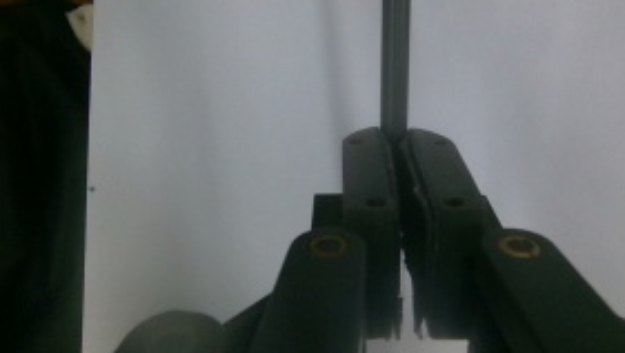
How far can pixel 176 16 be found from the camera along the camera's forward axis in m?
0.203

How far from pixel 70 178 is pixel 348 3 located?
0.185 m

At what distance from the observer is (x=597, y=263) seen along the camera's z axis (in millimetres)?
159

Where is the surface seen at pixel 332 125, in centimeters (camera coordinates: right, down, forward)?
(0.8, -2.0, 18.3)

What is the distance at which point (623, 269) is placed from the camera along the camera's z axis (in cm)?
15.7

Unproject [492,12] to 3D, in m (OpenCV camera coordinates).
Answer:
(0.070, -0.064, 0.178)

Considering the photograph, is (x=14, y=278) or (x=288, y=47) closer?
(x=288, y=47)

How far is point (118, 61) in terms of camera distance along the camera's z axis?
204 millimetres

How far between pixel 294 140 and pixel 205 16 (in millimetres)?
67

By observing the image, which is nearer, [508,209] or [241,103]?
[508,209]

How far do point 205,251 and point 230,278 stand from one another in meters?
0.014

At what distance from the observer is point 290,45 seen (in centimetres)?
19.2

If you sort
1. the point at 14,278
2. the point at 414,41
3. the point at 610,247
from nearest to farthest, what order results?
the point at 610,247 → the point at 414,41 → the point at 14,278

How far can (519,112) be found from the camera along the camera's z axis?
17.1 centimetres

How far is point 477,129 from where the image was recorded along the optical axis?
0.173m

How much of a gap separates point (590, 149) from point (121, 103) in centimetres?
18.1

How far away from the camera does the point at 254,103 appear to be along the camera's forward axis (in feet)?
0.624

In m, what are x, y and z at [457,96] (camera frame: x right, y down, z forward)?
(0.054, -0.030, 0.176)

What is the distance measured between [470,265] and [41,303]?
24.2 cm

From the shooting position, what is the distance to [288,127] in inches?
7.32

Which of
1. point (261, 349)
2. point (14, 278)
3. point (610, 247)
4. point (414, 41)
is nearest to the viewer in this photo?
point (261, 349)
